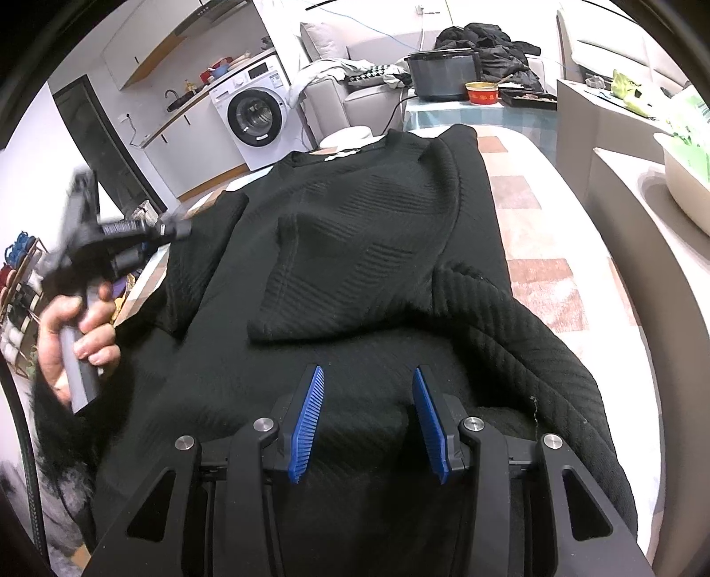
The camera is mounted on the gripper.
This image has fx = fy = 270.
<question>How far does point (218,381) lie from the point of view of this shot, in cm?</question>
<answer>approx. 18.5cm</answer>
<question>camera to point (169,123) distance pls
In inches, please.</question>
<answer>approx. 68.7in</answer>
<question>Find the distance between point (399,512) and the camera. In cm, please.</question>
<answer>approx. 10.6cm</answer>
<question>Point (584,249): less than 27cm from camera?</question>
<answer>yes</answer>
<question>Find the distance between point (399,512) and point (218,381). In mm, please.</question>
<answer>approx. 159mm</answer>
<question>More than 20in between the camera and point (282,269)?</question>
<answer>no</answer>
